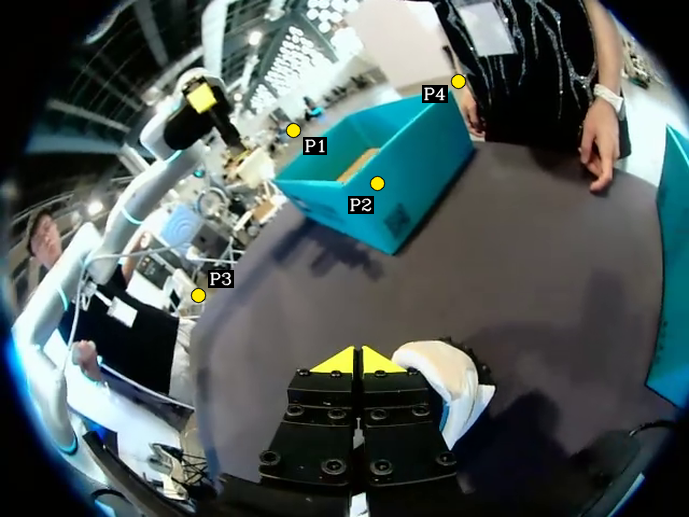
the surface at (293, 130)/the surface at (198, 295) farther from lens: The surface at (293, 130)
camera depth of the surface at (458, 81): 315 centimetres
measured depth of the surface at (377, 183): 28 centimetres
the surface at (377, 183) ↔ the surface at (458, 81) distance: 504 centimetres
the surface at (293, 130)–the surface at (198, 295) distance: 584 centimetres
